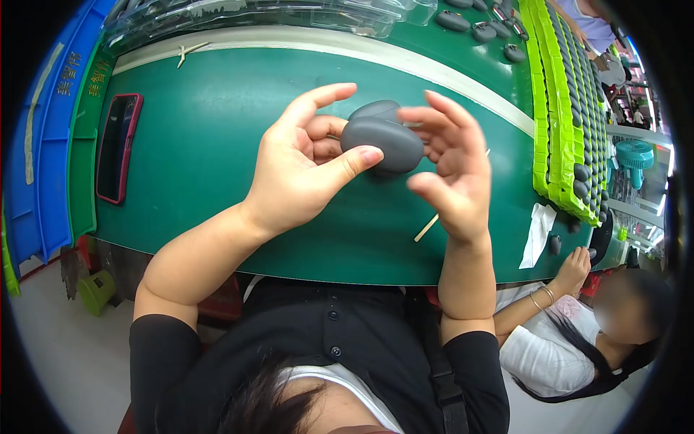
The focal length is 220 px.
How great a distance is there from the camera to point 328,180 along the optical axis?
152mm

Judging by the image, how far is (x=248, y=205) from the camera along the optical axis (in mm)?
169

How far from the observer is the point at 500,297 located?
0.482 m

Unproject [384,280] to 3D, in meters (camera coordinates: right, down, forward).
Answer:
(0.062, 0.078, 0.305)

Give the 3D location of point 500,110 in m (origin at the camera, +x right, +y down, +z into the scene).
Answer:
(0.269, -0.193, 0.265)

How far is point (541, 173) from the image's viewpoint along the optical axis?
28.0cm

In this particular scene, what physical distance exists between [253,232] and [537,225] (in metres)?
0.513

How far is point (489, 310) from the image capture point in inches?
10.27

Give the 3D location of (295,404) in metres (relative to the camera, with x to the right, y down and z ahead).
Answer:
(-0.039, 0.157, 0.144)

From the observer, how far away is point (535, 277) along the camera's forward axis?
0.398 m

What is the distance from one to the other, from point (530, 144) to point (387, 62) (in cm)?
32.3

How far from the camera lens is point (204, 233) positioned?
18.0 cm

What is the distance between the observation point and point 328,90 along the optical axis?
5.71 inches

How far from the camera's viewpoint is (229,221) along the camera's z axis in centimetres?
17.3
